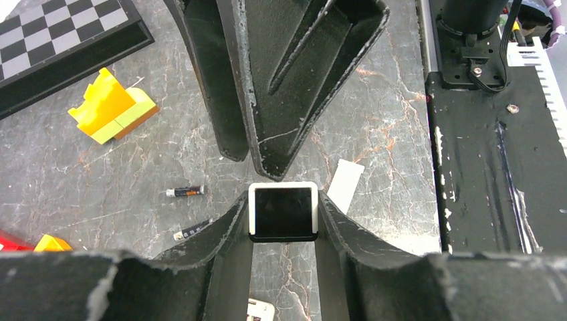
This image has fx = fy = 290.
- the surface at column 22, row 29 to the surface at column 105, row 223 depth separation: 12.0 centimetres
- range the surface at column 365, row 80 to the bench at column 401, row 134: 8.4 centimetres
- farther target (the surface at column 186, row 219, the surface at column 233, row 224): the surface at column 186, row 219
- depth at the bench at column 401, row 134: 30.9 centimetres
- camera depth of the surface at column 365, row 80: 34.8 centimetres
- spatial distance the surface at column 105, row 223 to the surface at column 186, row 219: 9.2 centimetres
